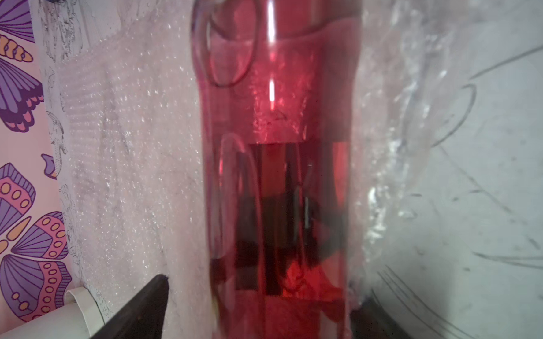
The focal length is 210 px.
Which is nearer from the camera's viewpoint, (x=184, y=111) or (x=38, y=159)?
(x=184, y=111)

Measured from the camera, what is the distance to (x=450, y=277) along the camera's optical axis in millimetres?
77

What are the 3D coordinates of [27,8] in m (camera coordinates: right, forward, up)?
(-0.436, 0.333, 0.270)

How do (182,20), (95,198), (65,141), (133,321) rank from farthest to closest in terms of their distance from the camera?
(65,141)
(95,198)
(182,20)
(133,321)

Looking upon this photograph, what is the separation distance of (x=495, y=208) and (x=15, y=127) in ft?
1.92

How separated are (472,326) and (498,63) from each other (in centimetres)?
7.9

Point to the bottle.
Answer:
(275,181)

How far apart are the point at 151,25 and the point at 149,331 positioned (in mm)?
181

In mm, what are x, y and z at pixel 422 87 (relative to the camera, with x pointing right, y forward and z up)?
(51, 75, 26)

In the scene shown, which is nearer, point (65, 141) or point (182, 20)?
point (182, 20)

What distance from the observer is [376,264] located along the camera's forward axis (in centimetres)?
8.9

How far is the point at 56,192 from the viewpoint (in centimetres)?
37.2

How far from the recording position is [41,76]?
327 millimetres

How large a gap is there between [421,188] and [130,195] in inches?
8.97

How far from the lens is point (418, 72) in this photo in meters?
0.07

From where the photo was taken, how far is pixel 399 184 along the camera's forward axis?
82 millimetres

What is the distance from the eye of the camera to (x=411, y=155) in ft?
0.26

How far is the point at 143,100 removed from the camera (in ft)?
0.55
